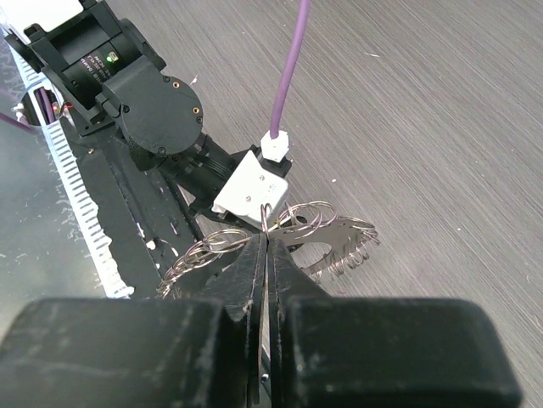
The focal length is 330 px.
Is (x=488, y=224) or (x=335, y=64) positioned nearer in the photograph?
(x=488, y=224)

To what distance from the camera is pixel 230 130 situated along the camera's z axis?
0.49 metres

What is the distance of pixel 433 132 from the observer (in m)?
0.48

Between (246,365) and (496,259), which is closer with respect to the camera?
(246,365)

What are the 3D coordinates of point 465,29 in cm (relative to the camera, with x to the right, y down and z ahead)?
(32.4, -29.3, 55.4)

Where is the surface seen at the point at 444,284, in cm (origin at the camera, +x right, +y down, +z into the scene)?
(20.8, 9.8, 40.1)

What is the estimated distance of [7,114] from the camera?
0.52 metres

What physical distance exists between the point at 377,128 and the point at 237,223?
28.7 cm

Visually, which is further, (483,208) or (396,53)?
(396,53)

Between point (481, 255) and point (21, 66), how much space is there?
753 mm

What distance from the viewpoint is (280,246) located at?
0.13 metres

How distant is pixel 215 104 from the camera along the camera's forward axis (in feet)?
1.68

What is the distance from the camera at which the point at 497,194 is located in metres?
0.44

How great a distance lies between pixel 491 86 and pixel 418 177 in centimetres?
20.8

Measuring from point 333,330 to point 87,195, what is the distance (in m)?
0.50

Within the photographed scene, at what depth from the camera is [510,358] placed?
0.37 m

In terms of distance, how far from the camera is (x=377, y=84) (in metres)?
0.52
